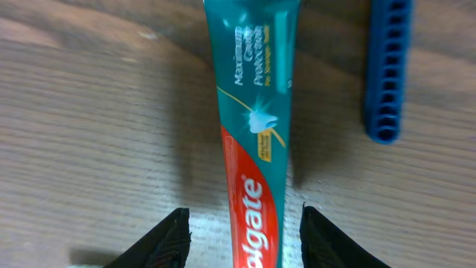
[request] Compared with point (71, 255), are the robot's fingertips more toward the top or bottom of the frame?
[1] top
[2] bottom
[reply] [1]
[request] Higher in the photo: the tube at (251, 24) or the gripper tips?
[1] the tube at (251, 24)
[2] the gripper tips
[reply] [1]
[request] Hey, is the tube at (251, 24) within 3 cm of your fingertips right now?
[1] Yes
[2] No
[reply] [2]
